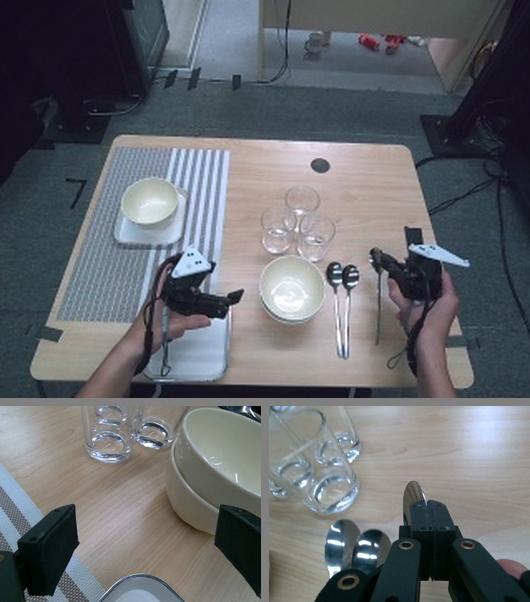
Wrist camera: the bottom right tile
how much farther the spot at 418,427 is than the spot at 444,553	18.3 cm
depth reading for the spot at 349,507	21.0 cm
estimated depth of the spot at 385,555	15.3 cm
